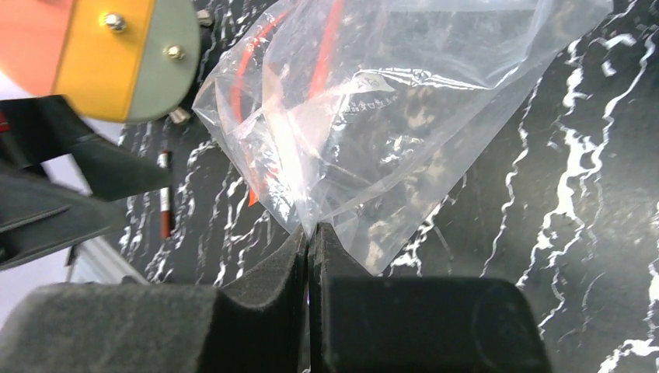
Report the point-to-point distance between point (200, 43) and point (293, 255). Give it in cm. Tell me briefly. -> Close to 49.0 cm.
Work out how far point (293, 255) is from the camera's viewpoint. Give it in cm. Answer in a sentence. -> The depth is 10.2 cm.
How far into the scene is point (334, 307), counting from the camera in cm? Answer in a sentence. -> The depth is 3.9 cm.
Of the two, point (615, 241) and point (228, 224), which one is farther back? Answer in a sentence. -> It would be point (228, 224).
